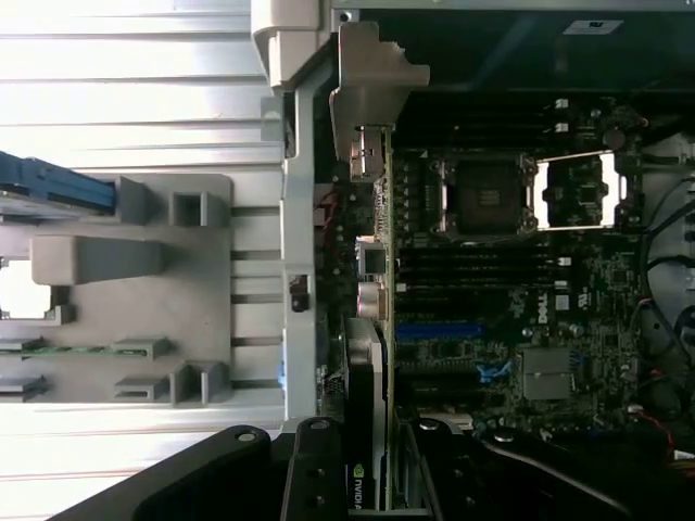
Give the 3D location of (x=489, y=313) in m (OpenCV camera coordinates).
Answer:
(0.127, 0.042, 0.380)

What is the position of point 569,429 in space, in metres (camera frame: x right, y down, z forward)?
(0.203, 0.149, 0.386)

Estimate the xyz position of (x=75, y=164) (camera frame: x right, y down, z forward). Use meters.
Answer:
(-0.245, -0.091, 0.383)

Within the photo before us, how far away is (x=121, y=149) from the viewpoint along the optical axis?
1.258 feet

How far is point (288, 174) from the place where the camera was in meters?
0.23

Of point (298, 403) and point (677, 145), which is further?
point (677, 145)

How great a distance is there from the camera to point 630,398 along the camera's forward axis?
0.39 m

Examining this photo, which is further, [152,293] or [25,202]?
[152,293]

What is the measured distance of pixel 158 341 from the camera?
14.62 inches

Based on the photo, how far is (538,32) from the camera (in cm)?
27.2

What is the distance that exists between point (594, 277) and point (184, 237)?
37.1 cm

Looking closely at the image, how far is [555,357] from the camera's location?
1.240 ft

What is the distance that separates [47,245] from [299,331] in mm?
154

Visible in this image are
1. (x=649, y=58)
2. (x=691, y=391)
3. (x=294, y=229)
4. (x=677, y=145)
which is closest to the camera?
(x=294, y=229)

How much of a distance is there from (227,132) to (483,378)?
1.032 feet

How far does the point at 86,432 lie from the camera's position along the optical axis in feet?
1.27

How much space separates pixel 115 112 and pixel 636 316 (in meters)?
0.51

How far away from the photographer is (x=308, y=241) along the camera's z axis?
0.732ft

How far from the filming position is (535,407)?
15.11 inches

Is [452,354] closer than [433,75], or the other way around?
[433,75]

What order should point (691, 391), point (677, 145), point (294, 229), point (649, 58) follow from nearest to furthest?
point (294, 229), point (649, 58), point (691, 391), point (677, 145)

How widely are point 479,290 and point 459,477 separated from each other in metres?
0.31

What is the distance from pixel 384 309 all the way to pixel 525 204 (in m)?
0.28
